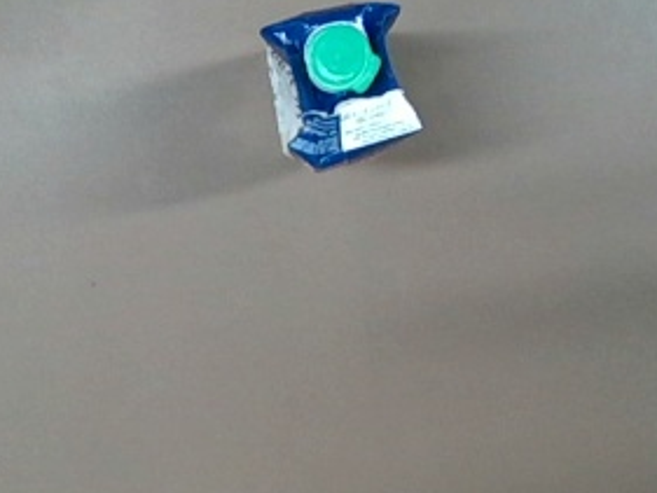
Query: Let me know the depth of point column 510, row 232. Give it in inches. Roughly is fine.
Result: Roughly 25 inches
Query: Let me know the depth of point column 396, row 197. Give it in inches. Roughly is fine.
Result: Roughly 25 inches
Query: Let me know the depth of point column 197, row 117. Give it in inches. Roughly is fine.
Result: Roughly 24 inches
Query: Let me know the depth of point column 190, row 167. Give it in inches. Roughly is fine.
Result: Roughly 25 inches
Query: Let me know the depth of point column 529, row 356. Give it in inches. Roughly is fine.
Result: Roughly 26 inches
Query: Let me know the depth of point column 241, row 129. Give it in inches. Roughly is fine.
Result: Roughly 25 inches
